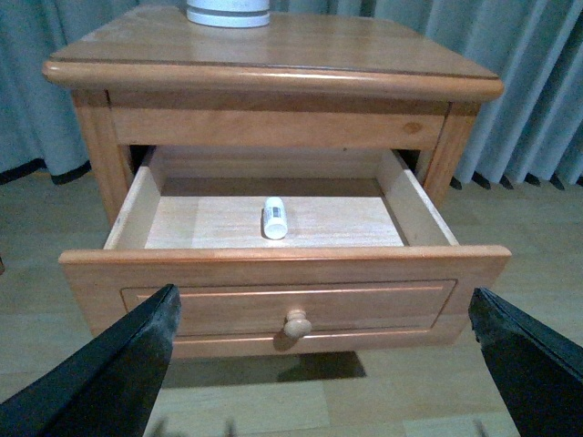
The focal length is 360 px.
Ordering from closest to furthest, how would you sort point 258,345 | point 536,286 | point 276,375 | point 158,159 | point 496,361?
1. point 496,361
2. point 258,345
3. point 158,159
4. point 276,375
5. point 536,286

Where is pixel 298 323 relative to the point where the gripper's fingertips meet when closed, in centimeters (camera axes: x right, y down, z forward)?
(-0.3, 6.5, 21.1)

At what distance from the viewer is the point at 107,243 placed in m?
0.33

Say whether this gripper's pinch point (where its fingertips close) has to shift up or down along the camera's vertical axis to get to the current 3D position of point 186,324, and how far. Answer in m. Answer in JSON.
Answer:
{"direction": "down", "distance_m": 0.068}

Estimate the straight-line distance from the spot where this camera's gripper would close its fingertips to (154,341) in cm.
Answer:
4.5

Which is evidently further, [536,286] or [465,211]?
[465,211]

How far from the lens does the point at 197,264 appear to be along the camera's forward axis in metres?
0.28

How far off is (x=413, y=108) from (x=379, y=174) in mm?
166

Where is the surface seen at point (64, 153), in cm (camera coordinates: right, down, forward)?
(-62.0, -19.2, 98.5)

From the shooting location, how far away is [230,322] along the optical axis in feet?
1.07

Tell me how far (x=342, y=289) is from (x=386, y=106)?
21.7 cm

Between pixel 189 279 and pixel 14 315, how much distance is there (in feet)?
1.97

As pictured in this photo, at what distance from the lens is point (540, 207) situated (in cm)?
109.1

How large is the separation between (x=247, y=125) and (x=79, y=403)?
0.37m

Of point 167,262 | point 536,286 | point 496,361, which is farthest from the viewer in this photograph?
point 536,286

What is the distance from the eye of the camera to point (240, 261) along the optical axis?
0.928ft

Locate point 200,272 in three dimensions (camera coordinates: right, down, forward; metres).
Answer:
(-0.071, 0.038, 0.285)

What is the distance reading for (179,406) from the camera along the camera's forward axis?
56.8cm

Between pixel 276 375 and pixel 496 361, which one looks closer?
pixel 496 361

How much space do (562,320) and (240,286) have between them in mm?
789

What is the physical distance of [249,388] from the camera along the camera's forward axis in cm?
60.1

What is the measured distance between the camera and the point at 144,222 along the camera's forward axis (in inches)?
16.98

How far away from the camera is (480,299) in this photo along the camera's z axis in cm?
9.8

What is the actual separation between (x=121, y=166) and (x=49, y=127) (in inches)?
27.10

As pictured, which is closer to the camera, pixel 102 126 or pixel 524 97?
pixel 102 126

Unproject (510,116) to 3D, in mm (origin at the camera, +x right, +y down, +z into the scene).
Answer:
(617, -300, 1012)

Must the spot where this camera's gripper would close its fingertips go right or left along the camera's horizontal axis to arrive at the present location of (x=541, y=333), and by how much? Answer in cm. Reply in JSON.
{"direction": "right", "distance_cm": 4.6}
